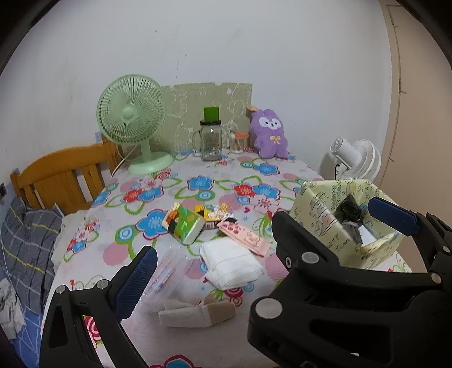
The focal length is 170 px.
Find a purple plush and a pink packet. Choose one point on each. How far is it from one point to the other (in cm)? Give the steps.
Purple plush: pixel (269, 133), depth ≈ 59.5 cm
Pink packet: pixel (243, 235), depth ≈ 27.5 cm
Gap across the image ≈ 32.3 cm
Depth gap = 59.5 - 27.5 = 32.0 cm
Total distance = sqrt(gap across the image^2 + depth gap^2) = sqrt(32.3^2 + 32.0^2) = 45.5 cm
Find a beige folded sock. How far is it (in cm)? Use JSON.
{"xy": [195, 311], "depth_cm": 16.6}
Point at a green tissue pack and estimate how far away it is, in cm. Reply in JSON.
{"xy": [186, 223], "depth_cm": 28.0}
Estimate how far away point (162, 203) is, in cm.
38.6
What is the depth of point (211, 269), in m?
0.221
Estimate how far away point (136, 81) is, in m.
0.337
